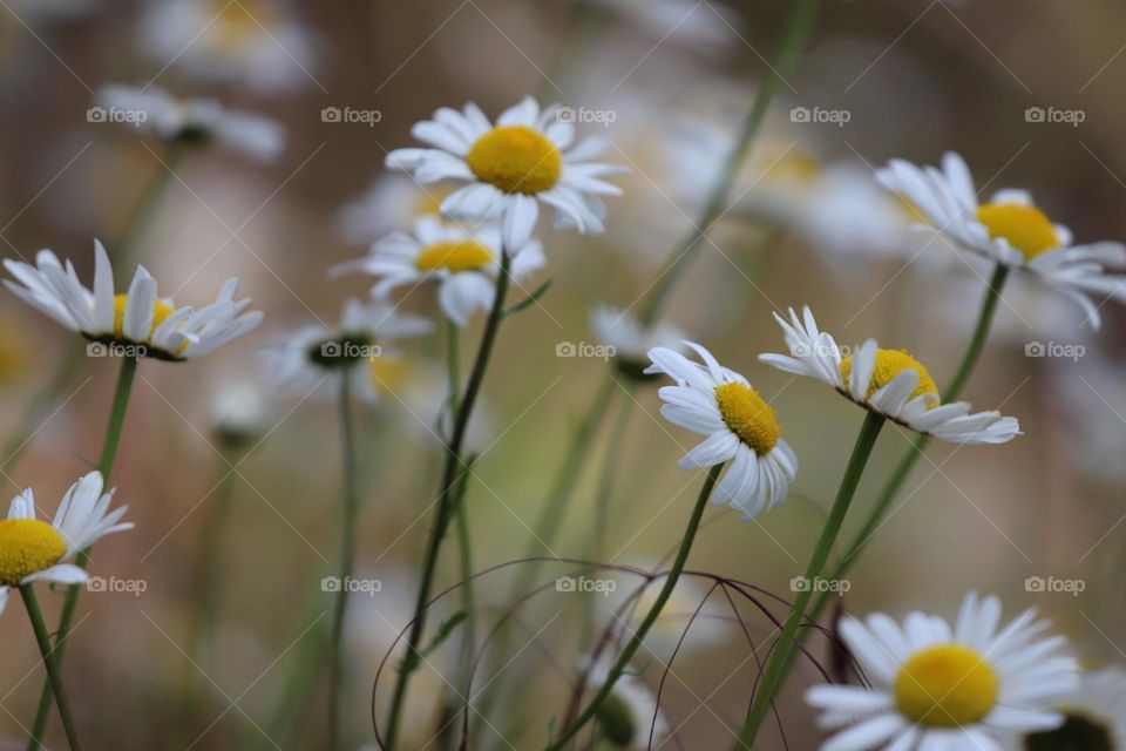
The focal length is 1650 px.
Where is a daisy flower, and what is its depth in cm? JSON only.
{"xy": [886, 384], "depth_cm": 25.4}
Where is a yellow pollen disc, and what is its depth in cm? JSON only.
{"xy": [947, 687], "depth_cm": 22.4}
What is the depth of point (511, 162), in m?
0.311
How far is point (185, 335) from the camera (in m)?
0.270
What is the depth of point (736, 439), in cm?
26.1
